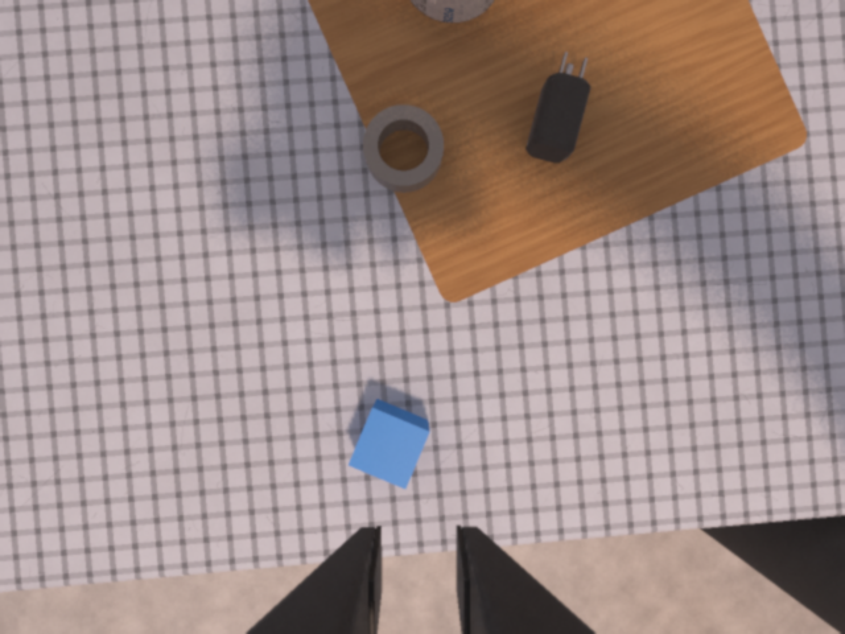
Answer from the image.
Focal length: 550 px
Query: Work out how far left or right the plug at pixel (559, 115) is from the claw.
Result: Right: 0.08 m.
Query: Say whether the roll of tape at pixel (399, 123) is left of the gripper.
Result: Yes.
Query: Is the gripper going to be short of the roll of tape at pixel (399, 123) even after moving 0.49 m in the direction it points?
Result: No.
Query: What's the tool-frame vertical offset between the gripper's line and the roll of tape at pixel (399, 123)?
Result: Up: 0.16 m.
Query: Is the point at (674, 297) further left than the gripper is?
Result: No.
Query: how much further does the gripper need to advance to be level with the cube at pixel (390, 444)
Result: ~0.19 m.
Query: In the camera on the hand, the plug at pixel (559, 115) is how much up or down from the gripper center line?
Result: Up: 0.16 m.
